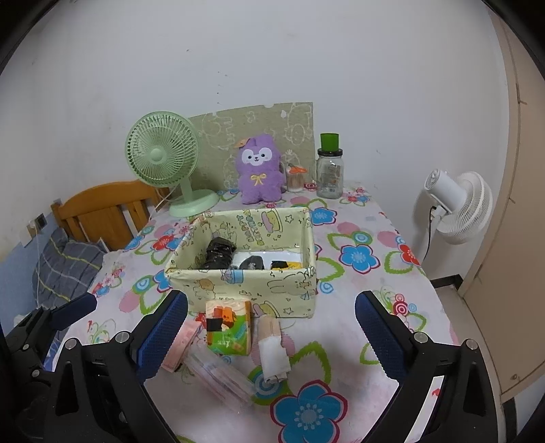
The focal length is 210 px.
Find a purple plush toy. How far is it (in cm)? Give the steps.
Position in the image: (262, 180)
Edges: (238, 171), (279, 166)
Size in pixels = sqrt((279 - 238)**2 + (171 - 166)**2) = 41 px
True size ~ 12.5 cm
Depth = focal length * true size / size in pixels = 210 * 12.5 / 41 = 64.0 cm
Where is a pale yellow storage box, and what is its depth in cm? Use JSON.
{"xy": [284, 292], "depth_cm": 25.0}
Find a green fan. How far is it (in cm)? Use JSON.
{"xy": [161, 150], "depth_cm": 44.5}
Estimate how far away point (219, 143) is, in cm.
65.6
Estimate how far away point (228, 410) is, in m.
0.176
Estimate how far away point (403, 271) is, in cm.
32.5
